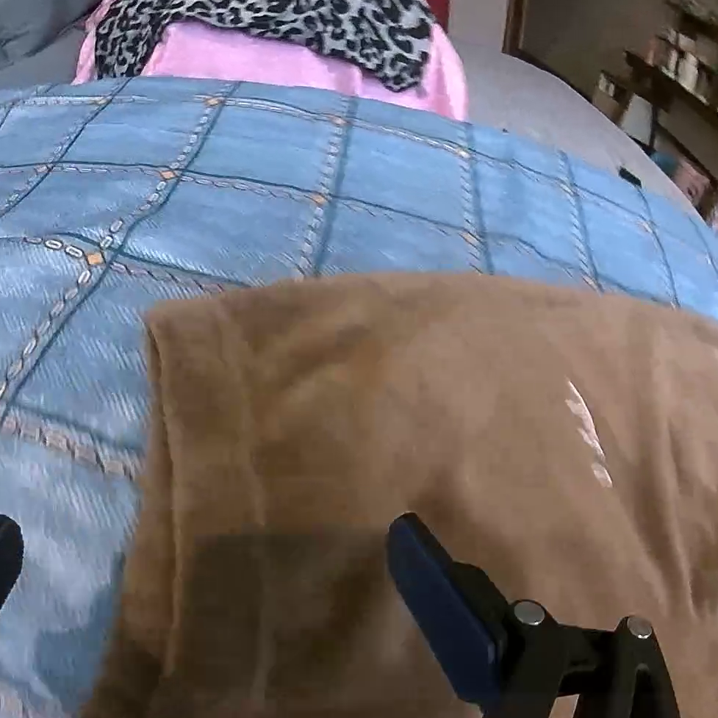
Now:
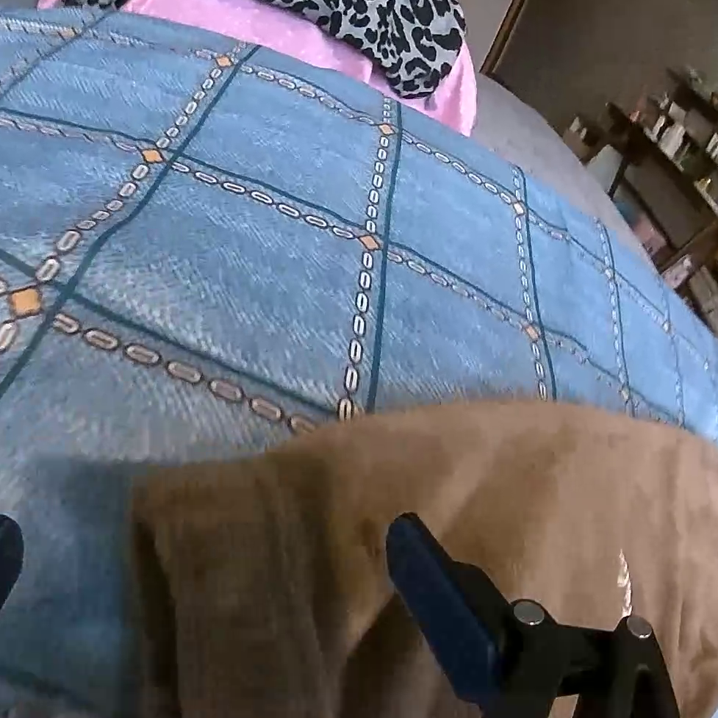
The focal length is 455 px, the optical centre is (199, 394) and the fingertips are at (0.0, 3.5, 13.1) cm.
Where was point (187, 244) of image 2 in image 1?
[190, 219]
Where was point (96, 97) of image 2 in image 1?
[128, 143]
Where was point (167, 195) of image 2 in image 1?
[178, 195]
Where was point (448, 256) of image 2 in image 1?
[389, 197]
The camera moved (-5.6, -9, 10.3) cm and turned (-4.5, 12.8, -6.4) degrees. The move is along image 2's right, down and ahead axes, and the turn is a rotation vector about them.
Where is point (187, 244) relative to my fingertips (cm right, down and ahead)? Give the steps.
Match in image 1: (190, 219)
Lens distortion: small
With the camera's turn undone = (190, 219) rotated by (4.5, -12.8, 6.4) degrees = (107, 166)
Shift in x = 107 - 187 = -80 px
Pixels from centre = 107 - 199 = -92 px
Depth = (focal length · move right - pixels from centre · move ahead) / shift = (455 · (-5.6) - (-92) · 10.3) / (-80) = (-2548 - (-947.6)) / (-80) = -1600.4 / (-80) = 20.0 cm
Right of the camera ≈ -0.6 cm
Down from the camera ≈ -6.9 cm
Offset = (right, down, depth) - fingertips = (-0.6, -6.9, 20.0) - (0.0, 3.5, 13.1) = (-0.6, -10.4, 6.9) cm
If I closed now, would that point be between the fingertips? no
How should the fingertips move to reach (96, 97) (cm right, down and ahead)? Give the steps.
Match in image 1: (128, 143)
Lens distortion: too large to triangulate
Depth by eye ≈ 24.5 cm
Right of the camera ≈ -6.7 cm
Down from the camera ≈ -19.4 cm
Offset = (right, down, depth) - fingertips = (-6.7, -19.4, 24.5) - (0.0, 3.5, 13.1) = (-6.7, -22.9, 11.4) cm
If I closed now, would that point be between the fingertips? no
